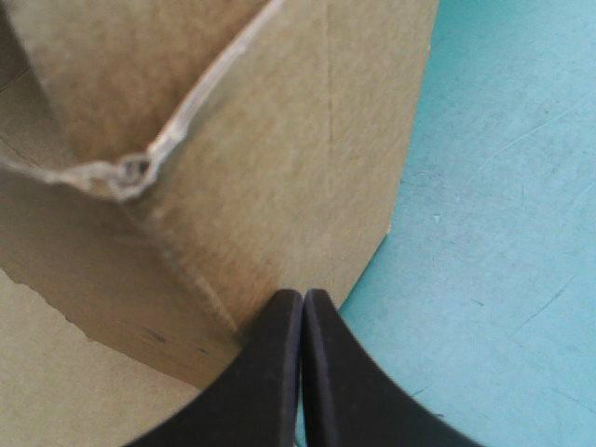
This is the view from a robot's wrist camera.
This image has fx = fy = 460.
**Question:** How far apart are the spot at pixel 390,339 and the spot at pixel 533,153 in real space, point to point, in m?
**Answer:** 0.130 meters.

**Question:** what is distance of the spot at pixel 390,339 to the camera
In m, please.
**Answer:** 0.226 meters.

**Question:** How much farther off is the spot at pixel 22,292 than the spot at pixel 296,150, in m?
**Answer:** 0.162 meters.

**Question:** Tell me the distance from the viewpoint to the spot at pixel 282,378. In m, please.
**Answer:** 0.078 meters.

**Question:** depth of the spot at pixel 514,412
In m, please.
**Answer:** 0.208 meters.

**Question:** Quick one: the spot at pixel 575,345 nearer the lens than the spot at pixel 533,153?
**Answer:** Yes.

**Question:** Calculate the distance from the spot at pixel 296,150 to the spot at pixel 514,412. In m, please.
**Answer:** 0.179 meters.

